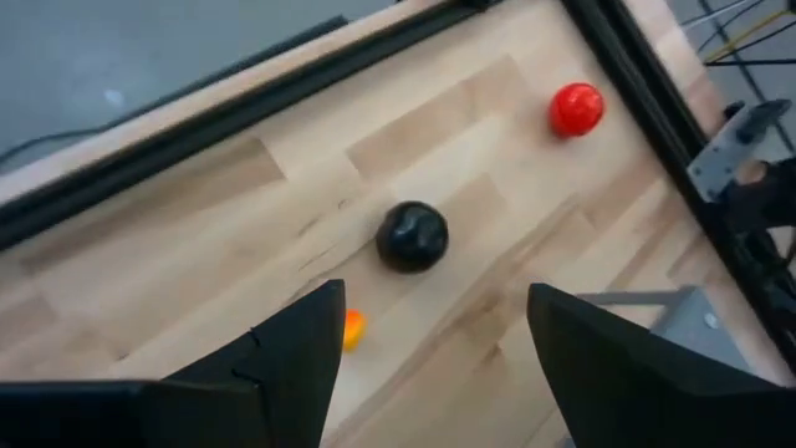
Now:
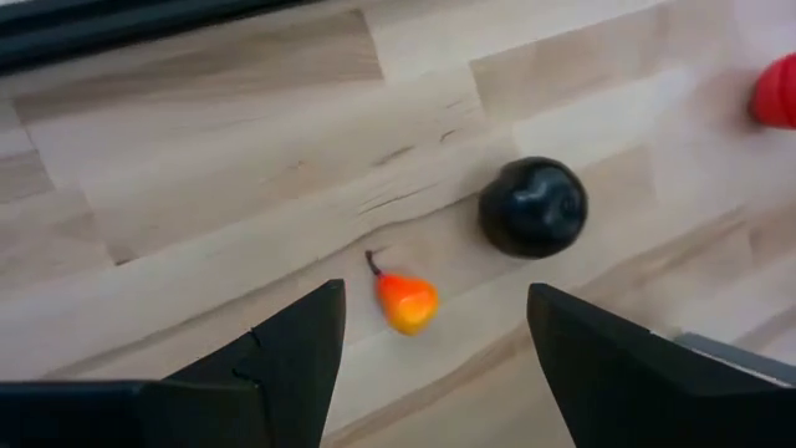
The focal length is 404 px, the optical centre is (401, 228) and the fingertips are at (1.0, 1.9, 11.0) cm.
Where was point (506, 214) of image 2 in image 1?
[394, 246]
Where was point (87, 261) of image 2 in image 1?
[94, 364]
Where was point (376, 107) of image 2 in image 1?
[286, 197]
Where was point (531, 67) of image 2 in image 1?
[389, 142]
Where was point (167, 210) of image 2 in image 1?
[151, 309]
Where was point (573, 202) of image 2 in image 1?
[436, 225]
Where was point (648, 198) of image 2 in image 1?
[502, 208]
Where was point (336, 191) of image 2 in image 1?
[274, 260]
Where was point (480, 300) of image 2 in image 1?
[402, 312]
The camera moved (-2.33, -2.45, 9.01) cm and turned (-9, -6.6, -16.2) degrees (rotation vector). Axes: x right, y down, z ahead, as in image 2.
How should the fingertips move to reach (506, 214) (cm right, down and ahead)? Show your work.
In image 1: (394, 246)
Lens distortion: small
Without the rotation = (394, 246) rotated by (9, 6.6, 16.2) degrees = (444, 187)
Shift in x = 444 − 506 = -62 px
Pixels from centre = 444 − 401 = 43 px
Depth = (focal length × move right − pixels from centre × move ahead) / shift = (404 × (-2.33) − 43 × 9.01) / (-62) = (-941.32 − 387.43) / (-62) = -1328.75 / (-62) = 21.4 cm
Right of the camera = (x − centre x) × depth / focal length = (506 − 401) × 21.4 / 404 = 5.6 cm
Down from the camera = (y − centre y) × depth / focal length = (214 − 228) × 21.4 / 404 = -0.7 cm
From the fingertips = (right, down, depth) − fingertips = (5.6, -0.7, 21.4) − (1.0, 1.9, 11.0) = (4.6, -2.6, 10.4) cm
Is that point where the fingertips would close? no
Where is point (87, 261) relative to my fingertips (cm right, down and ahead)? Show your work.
In image 1: (94, 364)
Lens distortion: small
Without the rotation = (94, 364) rotated by (9, 6.6, 16.2) degrees = (153, 215)
Shift in x = 153 − 87 = 66 px
Pixels from centre = 153 − 401 = -248 px
Depth = (focal length × move right − pixels from centre × move ahead) / shift = (404 × (-2.33) − (-248) × 9.01) / 66 = (-941.32 − (-2234.48)) / 66 = 1293.16 / 66 = 19.6 cm
Right of the camera ≈ -15.5 cm
Down from the camera ≈ 1.6 cm
From the fingertips = (right, down, depth) − fingertips = (-15.5, 1.6, 19.6) − (1.0, 1.9, 11.0) = (-16.5, -0.3, 8.6) cm
Is that point where the fingertips would close? no
